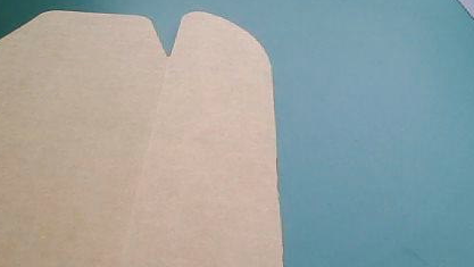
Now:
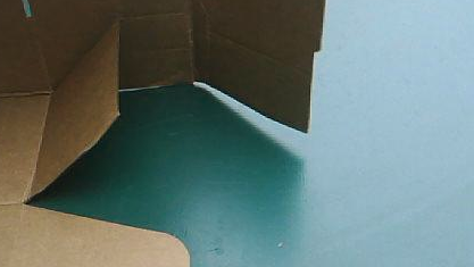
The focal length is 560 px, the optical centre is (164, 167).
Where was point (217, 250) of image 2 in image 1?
out of view
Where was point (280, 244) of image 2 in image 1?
out of view
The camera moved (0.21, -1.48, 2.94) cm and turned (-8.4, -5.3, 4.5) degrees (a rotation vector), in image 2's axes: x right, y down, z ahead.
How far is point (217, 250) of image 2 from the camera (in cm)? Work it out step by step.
Match in image 1: out of view, so can't triangulate
Estimated depth ≈ 29.6 cm
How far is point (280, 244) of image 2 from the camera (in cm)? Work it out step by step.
Match in image 1: out of view, so can't triangulate
Estimated depth ≈ 29.6 cm
